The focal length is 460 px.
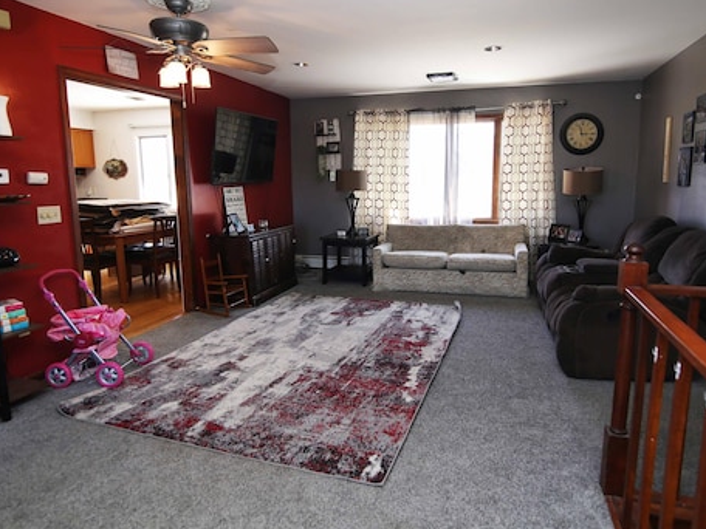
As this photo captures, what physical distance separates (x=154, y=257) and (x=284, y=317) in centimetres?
197

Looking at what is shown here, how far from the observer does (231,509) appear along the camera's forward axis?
2.03 meters

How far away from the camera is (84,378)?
337cm

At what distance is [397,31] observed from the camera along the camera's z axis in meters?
3.52

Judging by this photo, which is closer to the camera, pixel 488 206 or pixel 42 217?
pixel 42 217

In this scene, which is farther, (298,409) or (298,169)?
(298,169)

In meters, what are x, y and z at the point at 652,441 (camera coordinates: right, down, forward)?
(0.95, 0.56, 1.42)

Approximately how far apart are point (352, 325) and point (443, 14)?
2.69 metres

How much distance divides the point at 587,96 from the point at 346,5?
12.5 feet

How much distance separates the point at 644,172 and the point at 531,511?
15.1 ft

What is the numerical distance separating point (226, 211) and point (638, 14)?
427 cm

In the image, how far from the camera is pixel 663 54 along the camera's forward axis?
4.11m

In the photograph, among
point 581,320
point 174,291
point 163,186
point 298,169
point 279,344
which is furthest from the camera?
point 163,186

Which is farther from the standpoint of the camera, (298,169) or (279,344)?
(298,169)

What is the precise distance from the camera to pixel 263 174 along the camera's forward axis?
582 cm

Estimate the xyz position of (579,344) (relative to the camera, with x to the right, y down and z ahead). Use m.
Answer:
(1.56, 0.54, 3.07)

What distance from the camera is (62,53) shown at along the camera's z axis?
330cm

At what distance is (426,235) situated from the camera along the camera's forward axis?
19.3 ft

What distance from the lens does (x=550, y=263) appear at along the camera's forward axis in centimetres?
473

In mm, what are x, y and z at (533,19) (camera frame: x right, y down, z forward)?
(1331, -1805, 3202)

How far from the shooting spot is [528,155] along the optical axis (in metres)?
5.62

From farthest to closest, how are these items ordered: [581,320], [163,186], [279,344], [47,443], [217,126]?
[163,186] > [217,126] > [279,344] > [581,320] > [47,443]

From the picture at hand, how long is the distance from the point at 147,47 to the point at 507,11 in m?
3.00
